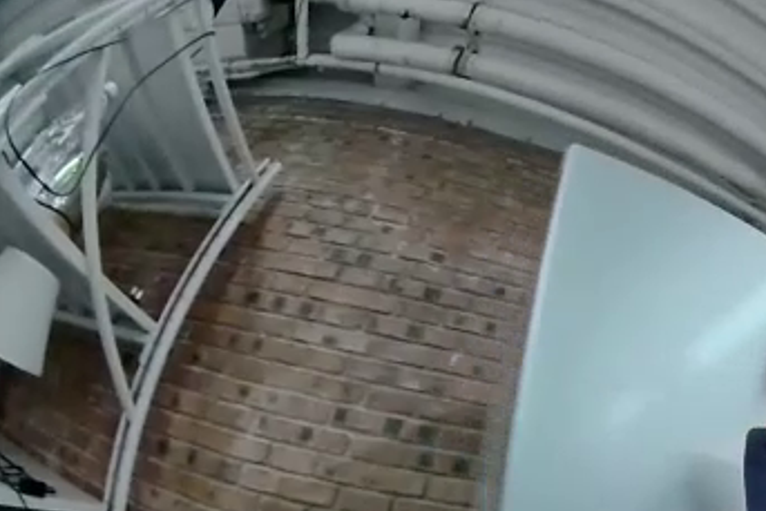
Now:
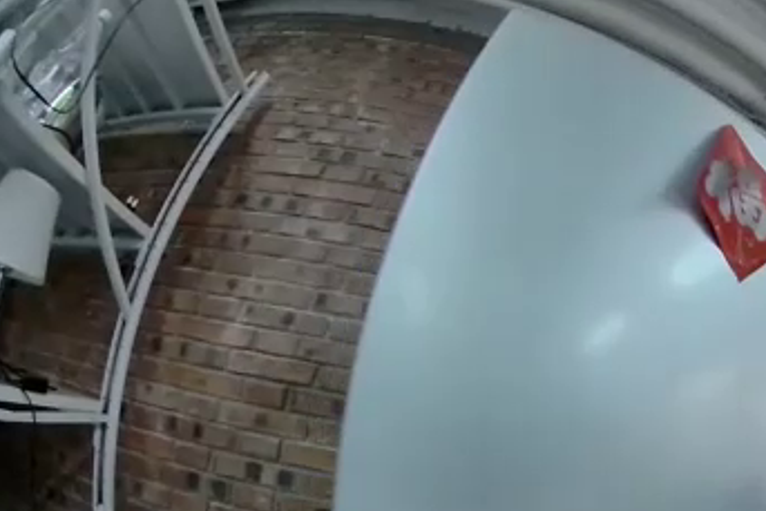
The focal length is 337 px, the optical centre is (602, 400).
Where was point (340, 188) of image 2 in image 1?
[357, 293]
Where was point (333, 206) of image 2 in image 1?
[351, 312]
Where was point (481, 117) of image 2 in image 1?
[573, 312]
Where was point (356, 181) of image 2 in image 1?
[373, 286]
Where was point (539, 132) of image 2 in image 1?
[638, 328]
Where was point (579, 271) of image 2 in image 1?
[702, 505]
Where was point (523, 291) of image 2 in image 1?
out of view
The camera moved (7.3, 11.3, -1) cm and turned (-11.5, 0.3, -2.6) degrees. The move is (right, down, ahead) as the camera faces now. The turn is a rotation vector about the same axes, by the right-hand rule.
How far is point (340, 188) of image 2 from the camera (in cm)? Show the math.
Same point in image 1: (357, 293)
Lens distortion: too large to triangulate
Estimated depth ≈ 65.9 cm
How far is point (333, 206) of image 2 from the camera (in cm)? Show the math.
Same point in image 1: (351, 312)
Lens distortion: too large to triangulate
Estimated depth ≈ 65.2 cm
